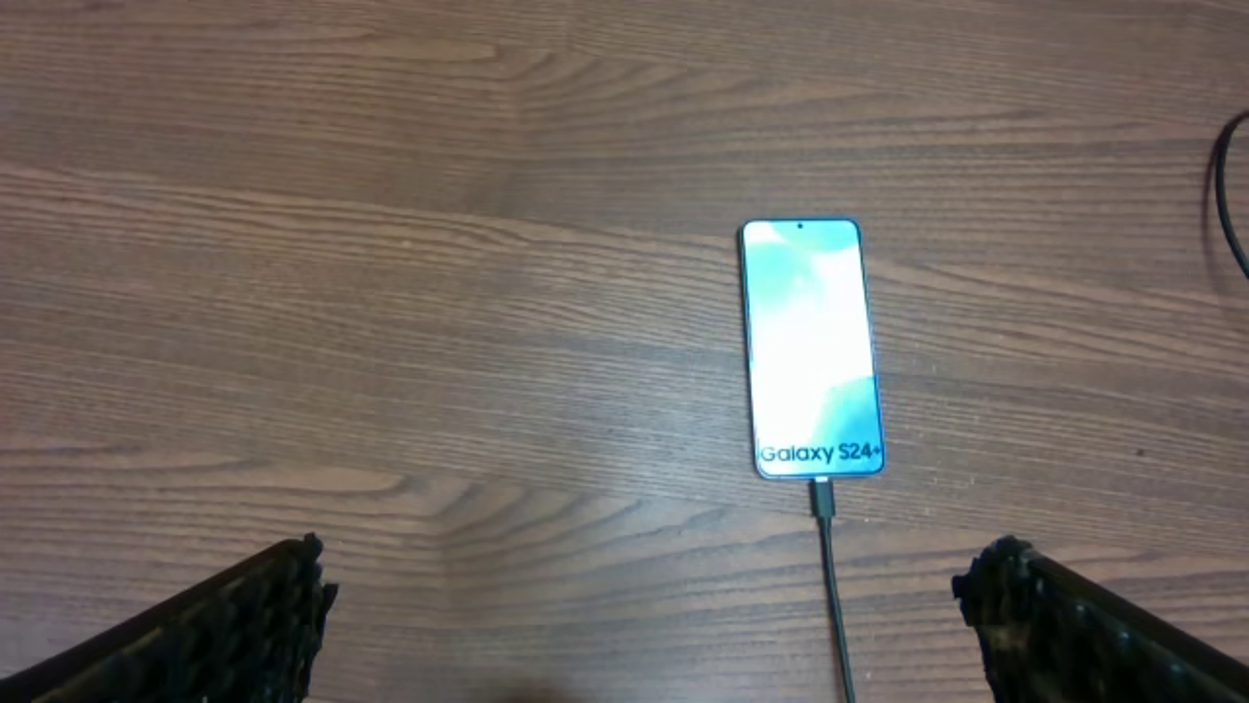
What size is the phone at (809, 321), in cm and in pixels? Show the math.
Real span ≈ 15.6 cm
Edge pixels: (803, 219), (820, 475)
Apparent span = √((820 - 803)² + (475 - 219)²) = 257 px
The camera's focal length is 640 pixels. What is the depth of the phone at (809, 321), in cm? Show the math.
Depth = focal length × real span / apparent span = 640 × 15.6 / 257 = 38.8 cm
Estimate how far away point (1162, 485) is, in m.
0.377
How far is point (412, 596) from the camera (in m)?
0.348
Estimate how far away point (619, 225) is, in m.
0.399
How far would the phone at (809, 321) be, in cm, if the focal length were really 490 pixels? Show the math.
Depth = focal length × real span / apparent span = 490 × 15.6 / 257 = 29.7 cm
